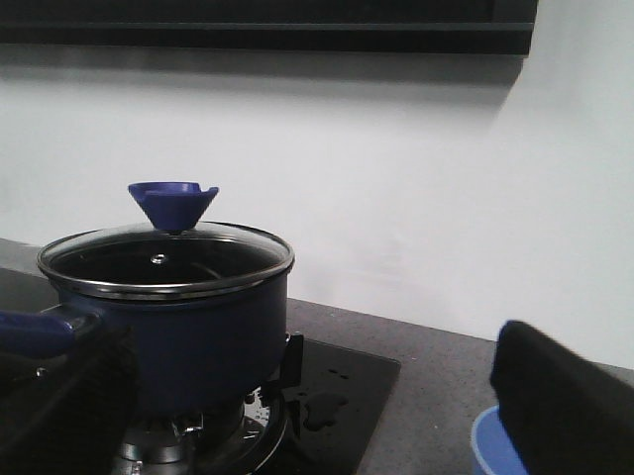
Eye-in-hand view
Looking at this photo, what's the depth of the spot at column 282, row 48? 503 mm
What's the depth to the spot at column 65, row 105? 701 mm
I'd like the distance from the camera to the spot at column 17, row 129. 744 mm
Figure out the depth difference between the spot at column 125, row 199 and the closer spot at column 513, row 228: 177 mm
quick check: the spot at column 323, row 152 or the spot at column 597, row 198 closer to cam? The spot at column 597, row 198
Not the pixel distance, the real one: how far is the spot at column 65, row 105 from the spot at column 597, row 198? 693 mm
